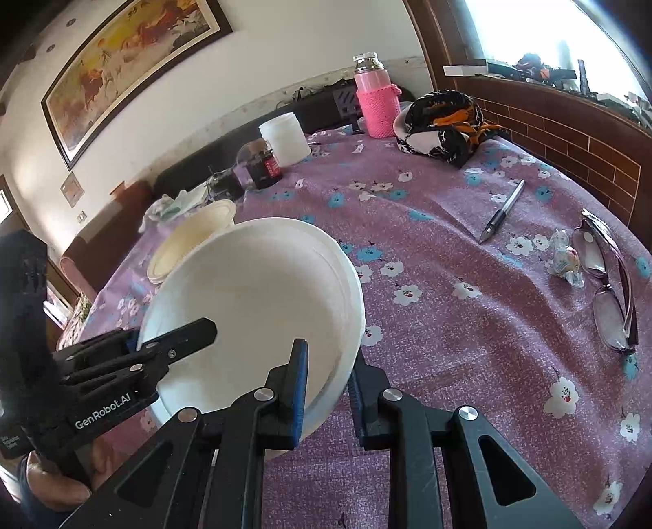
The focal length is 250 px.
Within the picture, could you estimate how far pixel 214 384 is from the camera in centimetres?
15.1

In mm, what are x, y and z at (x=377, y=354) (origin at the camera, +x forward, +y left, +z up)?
(148, -34, -45)

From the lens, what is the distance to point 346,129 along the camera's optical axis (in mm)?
560

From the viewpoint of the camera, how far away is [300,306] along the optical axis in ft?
0.504

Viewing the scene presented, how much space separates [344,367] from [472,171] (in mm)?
297

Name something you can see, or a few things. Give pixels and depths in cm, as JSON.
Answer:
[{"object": "pen", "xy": [501, 212], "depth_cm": 18.3}, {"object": "white plate", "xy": [253, 293], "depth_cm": 17.1}]

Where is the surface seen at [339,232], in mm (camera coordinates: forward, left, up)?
(254, -18, 50)

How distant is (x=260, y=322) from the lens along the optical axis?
0.166 m

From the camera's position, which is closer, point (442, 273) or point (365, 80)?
point (442, 273)

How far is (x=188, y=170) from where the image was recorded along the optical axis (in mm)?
1414

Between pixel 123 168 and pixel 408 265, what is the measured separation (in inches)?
91.86

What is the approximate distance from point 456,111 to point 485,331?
33.9cm

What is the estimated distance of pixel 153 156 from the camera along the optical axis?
57.20 inches

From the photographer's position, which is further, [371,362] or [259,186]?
[259,186]

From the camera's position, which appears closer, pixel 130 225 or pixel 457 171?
pixel 457 171

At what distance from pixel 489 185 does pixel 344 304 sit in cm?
24.3

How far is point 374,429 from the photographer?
6.4 centimetres

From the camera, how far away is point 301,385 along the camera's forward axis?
0.086 meters
